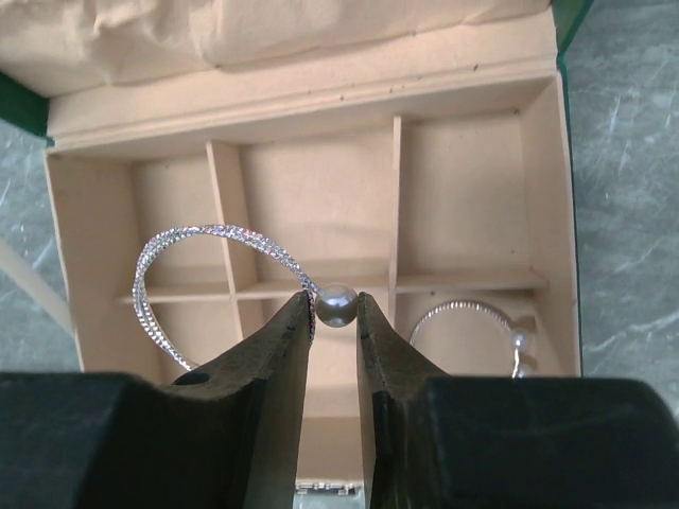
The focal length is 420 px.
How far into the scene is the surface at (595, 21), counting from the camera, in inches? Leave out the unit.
8.0
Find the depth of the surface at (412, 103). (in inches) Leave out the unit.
6.9
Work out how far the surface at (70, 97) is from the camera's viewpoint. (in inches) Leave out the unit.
7.4
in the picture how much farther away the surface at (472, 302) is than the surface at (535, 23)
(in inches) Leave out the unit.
2.8
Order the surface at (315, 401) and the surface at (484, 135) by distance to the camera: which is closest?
surface at (484, 135)
